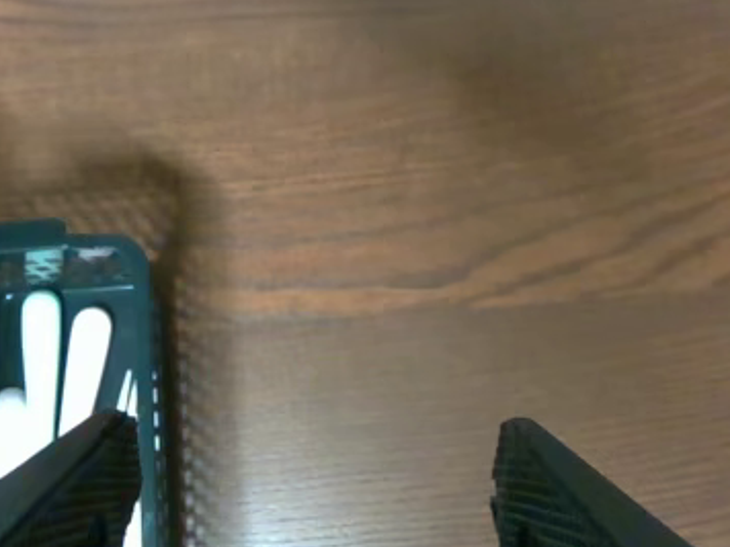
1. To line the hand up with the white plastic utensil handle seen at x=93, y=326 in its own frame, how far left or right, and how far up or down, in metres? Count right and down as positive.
(-0.128, 0.143)
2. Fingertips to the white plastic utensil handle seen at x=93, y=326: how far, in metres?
0.316
